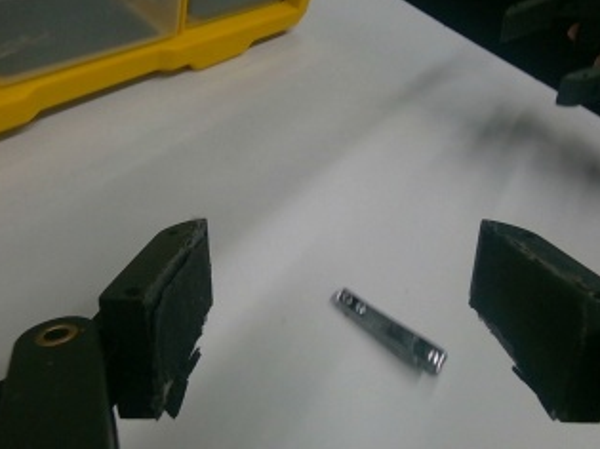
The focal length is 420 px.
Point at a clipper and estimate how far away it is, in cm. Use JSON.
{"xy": [389, 330], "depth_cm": 19.7}
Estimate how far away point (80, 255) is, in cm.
18.0
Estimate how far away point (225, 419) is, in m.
0.159
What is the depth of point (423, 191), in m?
0.284
